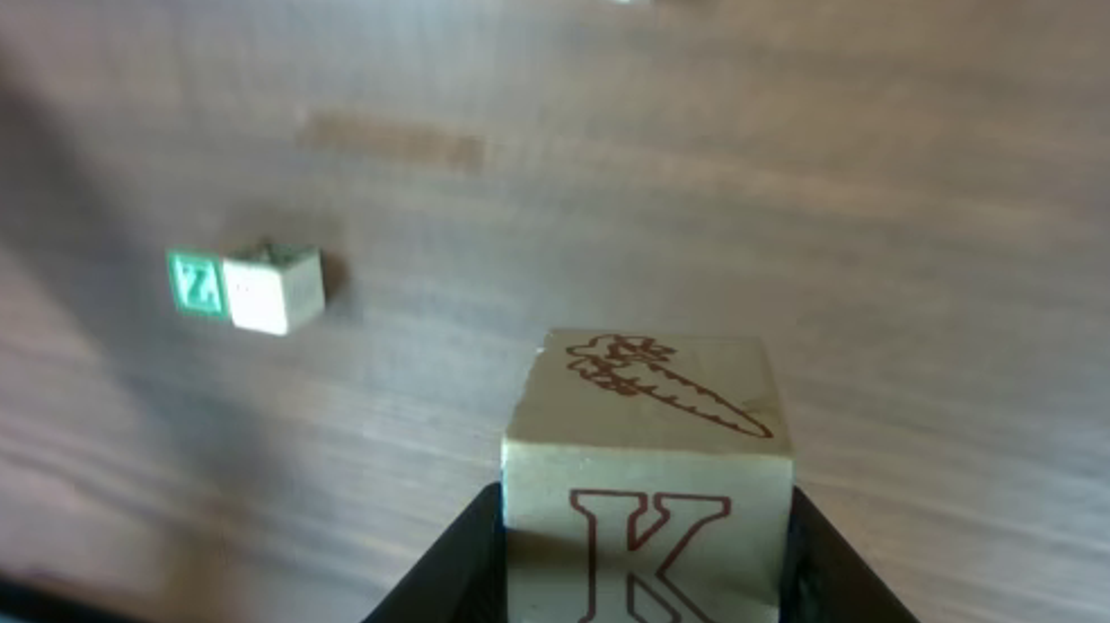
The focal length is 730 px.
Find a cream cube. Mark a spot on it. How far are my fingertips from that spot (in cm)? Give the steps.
Where the fingertips would meet: pixel (643, 519), depth ≈ 9.5 cm
Cream cube: pixel (644, 445), depth ≈ 7.9 cm
Ahead = object depth - fingertip depth = 7.9 - 9.5 = -1.6 cm
Right of the fingertips ≈ 0.0 cm
Down from the fingertips ≈ -1.4 cm
Total distance = √(ahead² + right² + down²) = √((-1.6)² + 0.0² + (-1.4)²) = 2.1 cm
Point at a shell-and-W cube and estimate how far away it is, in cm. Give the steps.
Position in the image: (253, 287)
Edge pixels: (173, 298), (321, 283)
Size in pixels = √((321 - 173)² + (298 - 283)²) = 149 px
Actual size ≈ 6.7 cm
Distance from the camera = focal length × actual size / size in pixels = 730 × 6.7 / 149 = 32.8 cm
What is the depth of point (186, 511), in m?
0.433
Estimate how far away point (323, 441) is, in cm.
38.5
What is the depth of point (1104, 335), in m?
0.266
